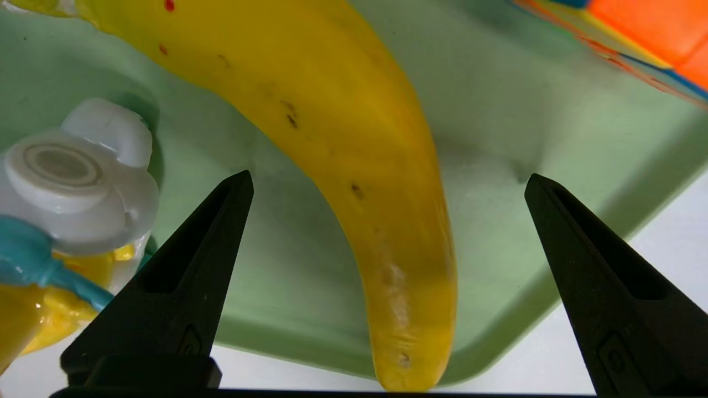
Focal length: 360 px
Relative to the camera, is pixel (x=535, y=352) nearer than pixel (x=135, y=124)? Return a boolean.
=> False
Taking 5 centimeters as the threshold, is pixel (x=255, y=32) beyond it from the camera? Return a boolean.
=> True
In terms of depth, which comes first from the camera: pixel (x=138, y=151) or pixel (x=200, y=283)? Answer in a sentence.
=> The nearer one is pixel (x=200, y=283).
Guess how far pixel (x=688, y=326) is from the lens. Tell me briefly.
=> 6.5 centimeters.
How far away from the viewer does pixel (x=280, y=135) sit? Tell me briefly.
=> Roughly 8.8 centimeters.
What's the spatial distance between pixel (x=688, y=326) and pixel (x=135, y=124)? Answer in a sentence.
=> The distance is about 14.1 centimeters.
